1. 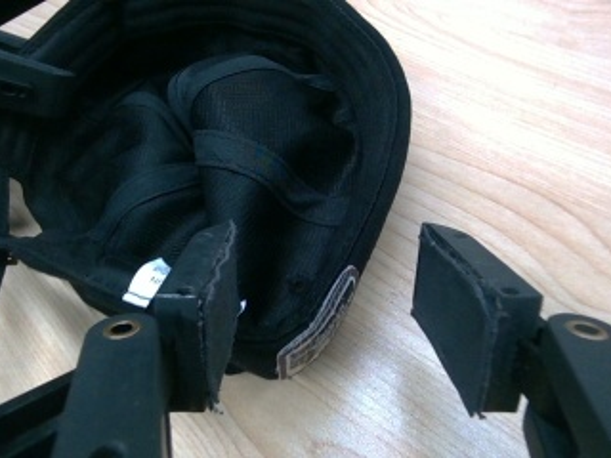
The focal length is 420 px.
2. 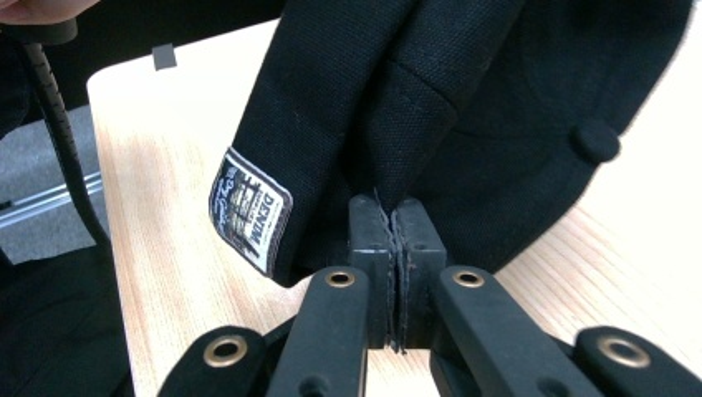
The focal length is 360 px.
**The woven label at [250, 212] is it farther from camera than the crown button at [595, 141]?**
No

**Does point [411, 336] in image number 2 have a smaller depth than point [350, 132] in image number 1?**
Yes

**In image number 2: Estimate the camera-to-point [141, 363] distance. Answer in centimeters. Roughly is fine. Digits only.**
17

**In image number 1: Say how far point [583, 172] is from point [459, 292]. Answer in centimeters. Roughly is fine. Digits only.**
13

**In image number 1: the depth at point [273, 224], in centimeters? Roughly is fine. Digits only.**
16

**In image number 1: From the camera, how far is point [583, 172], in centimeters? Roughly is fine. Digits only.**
17

